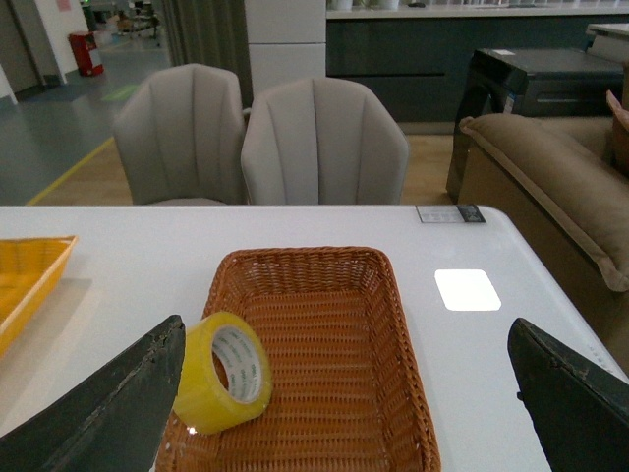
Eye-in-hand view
[INFO] sensor-to-spot at column 297, row 328 distance: 52.8 cm
[INFO] the basket at column 325, row 260 camera distance: 57.5 cm
[INFO] depth to the spot at column 386, row 424: 40.5 cm
[INFO] farther one between the spot at column 402, row 161 and the spot at column 606, row 429: the spot at column 402, row 161
